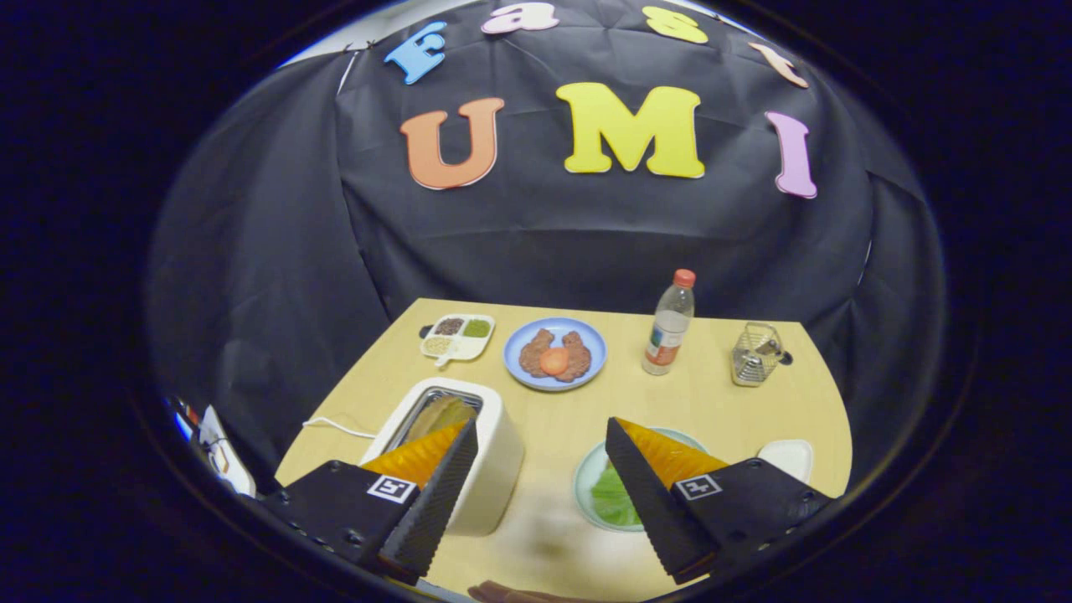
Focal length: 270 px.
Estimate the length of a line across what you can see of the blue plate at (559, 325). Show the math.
Actual size ~ 20.6 cm
Opposite edges: (503, 354), (605, 354)
Size in the image = 605 - 503 = 102 px
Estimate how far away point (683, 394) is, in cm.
42.3
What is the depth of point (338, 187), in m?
0.586
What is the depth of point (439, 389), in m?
0.284
